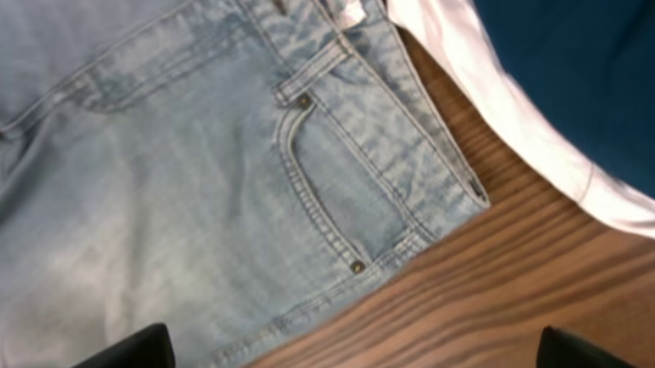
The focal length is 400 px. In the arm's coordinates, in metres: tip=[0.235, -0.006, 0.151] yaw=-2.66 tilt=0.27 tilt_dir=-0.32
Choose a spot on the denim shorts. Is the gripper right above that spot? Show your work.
Denim shorts: at (225, 176)
Going straight down, the gripper lands at: (411, 199)
Offset right in the image ~ -0.131 m
Offset up in the image ~ 0.006 m
Image right, in the arm's axes = (cos(yaw), sin(yaw)) = (cos(-2.66), sin(-2.66)) = (-0.886, -0.463)
Image up, in the arm's axes = (-sin(yaw), cos(yaw)) = (0.463, -0.886)
Move = offset right * image right + offset up * image up = -0.131 * (-0.886, -0.463) + 0.006 * (0.463, -0.886) = (0.119, 0.055) m
New position = tip + move = (0.235, -0.006) + (0.119, 0.055) = (0.354, 0.049) m
Distance to move = sqrt(0.119**2 + 0.055**2) = 0.131 m
Lined up (within 0.02 m)? 0.131 >= 0.02, so no
